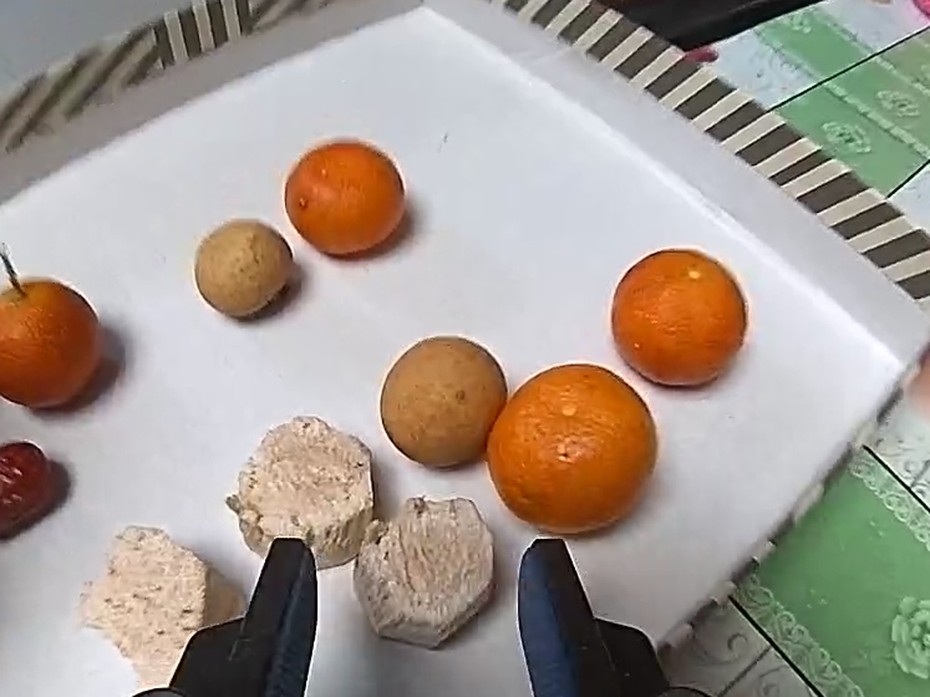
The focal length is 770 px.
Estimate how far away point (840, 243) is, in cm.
18.2
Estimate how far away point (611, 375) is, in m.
0.147
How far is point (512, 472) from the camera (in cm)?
14.4
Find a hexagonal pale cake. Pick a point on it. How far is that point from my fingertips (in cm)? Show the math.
Where the fingertips would meet: at (411, 583), depth ~ 12.9 cm
Hexagonal pale cake: at (426, 569), depth ~ 13.7 cm
Forward = object depth - fingertip depth = 13.7 - 12.9 = 0.8 cm
Right of the fingertips ~ 0.3 cm
Down from the fingertips ~ -0.1 cm
Distance = sqrt(forward**2 + right**2 + down**2) = sqrt(0.8**2 + 0.3**2 + (-0.1)**2) = 0.9 cm
